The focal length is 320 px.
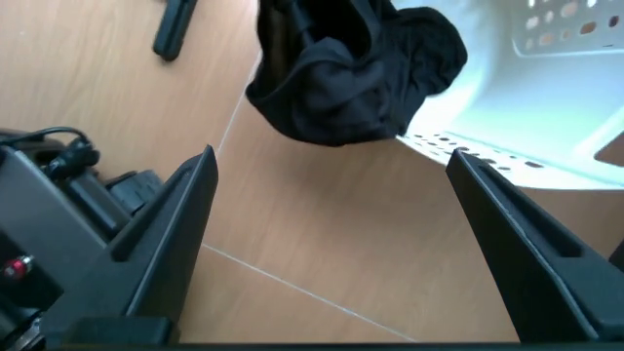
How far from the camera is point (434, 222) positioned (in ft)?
2.10

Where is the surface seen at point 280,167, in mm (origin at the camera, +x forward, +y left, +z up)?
(627, 57, 18)

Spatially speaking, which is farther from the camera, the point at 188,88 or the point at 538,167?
the point at 188,88

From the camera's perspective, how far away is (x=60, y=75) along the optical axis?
60.1 centimetres

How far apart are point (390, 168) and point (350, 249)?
0.18 metres

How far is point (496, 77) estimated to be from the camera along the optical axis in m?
0.54

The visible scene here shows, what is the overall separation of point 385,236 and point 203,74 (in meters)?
0.48

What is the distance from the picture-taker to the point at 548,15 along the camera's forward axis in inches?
17.62

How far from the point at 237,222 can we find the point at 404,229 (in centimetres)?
34.1

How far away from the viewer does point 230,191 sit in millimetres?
637

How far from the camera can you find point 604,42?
36.7 centimetres

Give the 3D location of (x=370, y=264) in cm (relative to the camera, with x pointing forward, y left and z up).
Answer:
(66.0, -12.7, -18.5)

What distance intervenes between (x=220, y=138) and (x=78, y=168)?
9.64 inches

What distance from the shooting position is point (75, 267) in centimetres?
41.1

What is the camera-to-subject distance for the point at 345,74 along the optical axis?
0.29m

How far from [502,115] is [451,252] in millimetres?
304

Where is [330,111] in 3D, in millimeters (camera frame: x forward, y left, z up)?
(308, -20, 63)

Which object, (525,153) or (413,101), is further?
(413,101)

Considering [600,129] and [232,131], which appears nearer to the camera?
[600,129]

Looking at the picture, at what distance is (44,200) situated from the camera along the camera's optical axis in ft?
1.29

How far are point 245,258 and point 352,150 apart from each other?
1.034 ft
